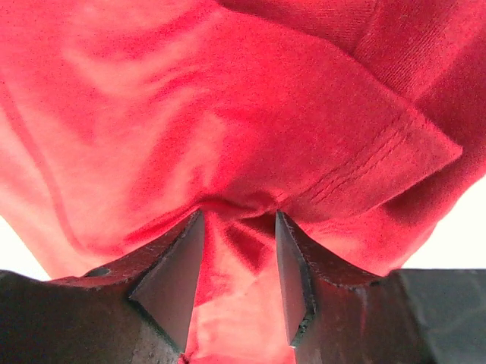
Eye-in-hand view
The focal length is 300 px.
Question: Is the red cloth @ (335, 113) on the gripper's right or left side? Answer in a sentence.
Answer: Relative to the end effector, the red cloth @ (335, 113) falls on the right.

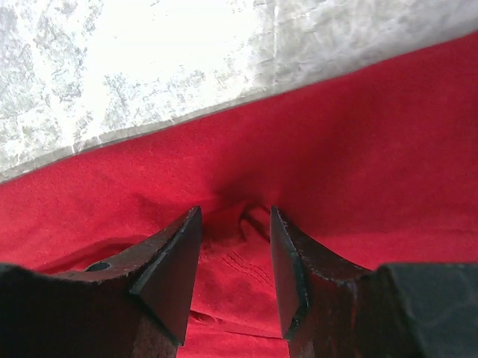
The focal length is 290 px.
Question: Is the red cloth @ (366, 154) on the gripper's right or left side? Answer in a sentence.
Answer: Relative to the end effector, the red cloth @ (366, 154) falls on the right.

